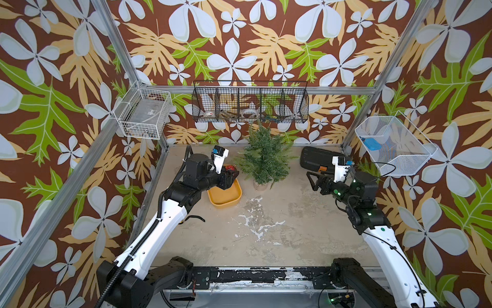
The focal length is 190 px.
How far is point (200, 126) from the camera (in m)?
1.167
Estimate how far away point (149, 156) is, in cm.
108.9
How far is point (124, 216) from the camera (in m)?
0.852
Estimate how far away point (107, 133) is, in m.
0.701
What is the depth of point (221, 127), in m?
1.170
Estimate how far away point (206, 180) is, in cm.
61.0
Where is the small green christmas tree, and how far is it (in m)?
(262, 148), 0.780 m
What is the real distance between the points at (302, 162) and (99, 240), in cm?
99.3
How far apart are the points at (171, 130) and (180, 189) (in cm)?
74.5
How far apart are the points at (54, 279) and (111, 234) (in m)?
0.226
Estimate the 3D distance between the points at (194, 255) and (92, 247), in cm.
37.0
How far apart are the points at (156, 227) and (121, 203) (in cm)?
51.1
